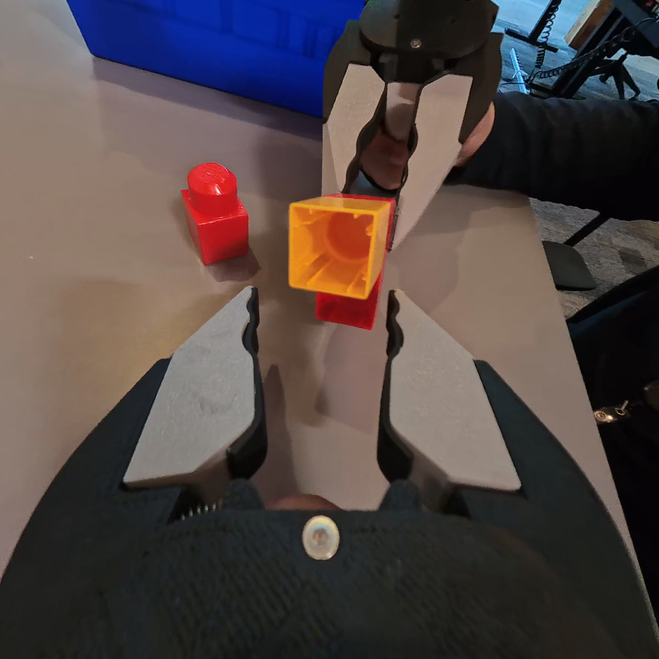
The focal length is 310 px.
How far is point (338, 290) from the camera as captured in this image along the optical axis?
0.395 feet

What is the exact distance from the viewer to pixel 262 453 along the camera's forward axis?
0.08 m

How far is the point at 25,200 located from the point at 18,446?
16.1 cm

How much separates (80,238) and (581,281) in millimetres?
680

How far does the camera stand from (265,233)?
235mm

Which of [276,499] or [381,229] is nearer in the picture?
[381,229]

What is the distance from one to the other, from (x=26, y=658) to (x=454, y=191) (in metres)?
0.37

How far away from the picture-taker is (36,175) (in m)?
0.21

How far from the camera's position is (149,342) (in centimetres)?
18.0

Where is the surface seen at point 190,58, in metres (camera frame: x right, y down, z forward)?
(-0.128, -0.250, 0.277)

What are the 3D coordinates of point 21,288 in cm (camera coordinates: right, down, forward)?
(-17.7, -2.4, 17.6)

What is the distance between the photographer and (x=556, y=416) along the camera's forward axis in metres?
0.22

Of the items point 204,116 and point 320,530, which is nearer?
point 320,530

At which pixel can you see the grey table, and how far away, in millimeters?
[71, 186], 214 millimeters

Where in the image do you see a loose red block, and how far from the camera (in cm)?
[217, 224], 18.4 cm

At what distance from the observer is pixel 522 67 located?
261.7 cm

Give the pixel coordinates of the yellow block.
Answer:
(334, 251)

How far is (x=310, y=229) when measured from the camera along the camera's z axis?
0.413ft

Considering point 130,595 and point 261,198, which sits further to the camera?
point 261,198

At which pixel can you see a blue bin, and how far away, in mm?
(200, 16), 248 mm

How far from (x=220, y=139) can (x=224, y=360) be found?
0.26 metres
